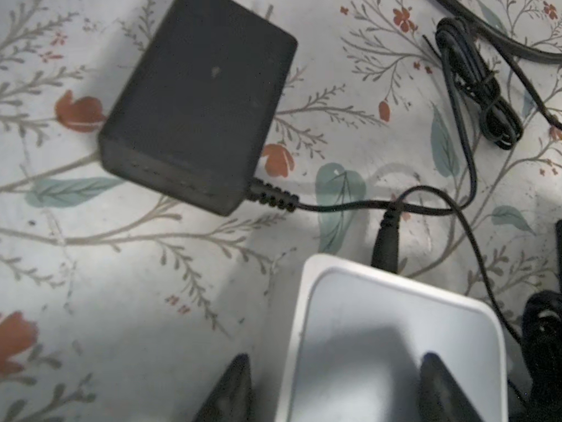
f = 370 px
1. To touch the black power adapter at <201, 96> and then the white switch at <378, 303>, should the gripper travel to the left or right?
right
2. If paint floods the photo upward from the bottom, does the white switch at <378, 303> stay clear of it longer than the black power adapter at <201, 96>?
no
3. Working up from the photo's lower edge, would the white switch at <378, 303> be met later than the black power adapter at <201, 96>?
no
4. If you packed items into a bag while scanning the picture left to right, would the black power adapter at <201, 96> go in after the white switch at <378, 303>?
no
